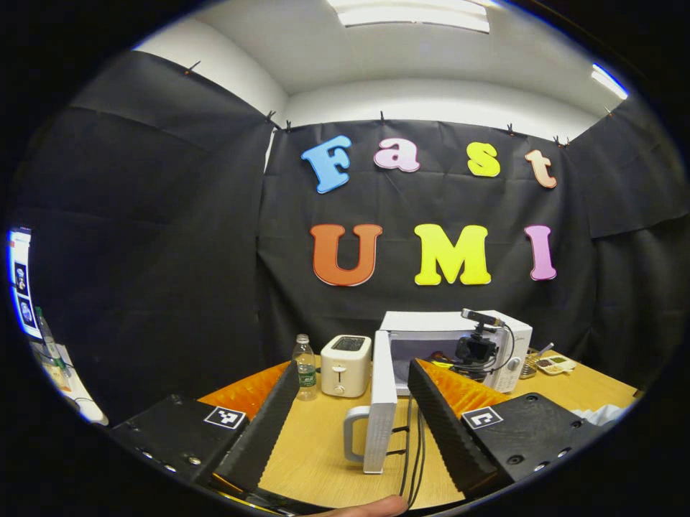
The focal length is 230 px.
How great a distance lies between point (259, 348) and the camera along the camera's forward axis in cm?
89.7

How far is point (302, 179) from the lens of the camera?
1.056m

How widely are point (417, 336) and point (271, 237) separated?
741mm

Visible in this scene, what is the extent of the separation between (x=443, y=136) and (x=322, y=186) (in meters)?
0.708

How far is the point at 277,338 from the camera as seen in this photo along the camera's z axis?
95.0cm

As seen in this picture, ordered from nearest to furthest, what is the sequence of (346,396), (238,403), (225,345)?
(238,403) < (346,396) < (225,345)

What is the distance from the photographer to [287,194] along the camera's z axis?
1011 mm

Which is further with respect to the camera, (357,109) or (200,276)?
(357,109)

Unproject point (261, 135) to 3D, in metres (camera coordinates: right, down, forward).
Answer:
(-0.436, -0.710, 0.959)

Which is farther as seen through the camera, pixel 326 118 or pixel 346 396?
pixel 326 118

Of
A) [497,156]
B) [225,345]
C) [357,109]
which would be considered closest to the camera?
[225,345]

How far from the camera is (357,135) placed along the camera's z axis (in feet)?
3.460

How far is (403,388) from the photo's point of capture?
0.486 m

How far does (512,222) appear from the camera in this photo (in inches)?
33.46

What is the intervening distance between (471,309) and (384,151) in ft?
3.069

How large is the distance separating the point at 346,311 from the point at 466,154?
105.6 cm

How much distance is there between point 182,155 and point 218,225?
1.203 feet

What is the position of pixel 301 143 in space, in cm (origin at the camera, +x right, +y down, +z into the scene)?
(-24.3, -70.0, 108.4)

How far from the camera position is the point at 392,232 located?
0.963 metres

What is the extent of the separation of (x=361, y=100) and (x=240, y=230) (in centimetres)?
122.2

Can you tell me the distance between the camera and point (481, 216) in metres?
0.893

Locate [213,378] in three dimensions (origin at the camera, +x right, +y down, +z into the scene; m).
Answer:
(-0.533, 0.534, 0.689)

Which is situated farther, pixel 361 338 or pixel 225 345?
pixel 225 345
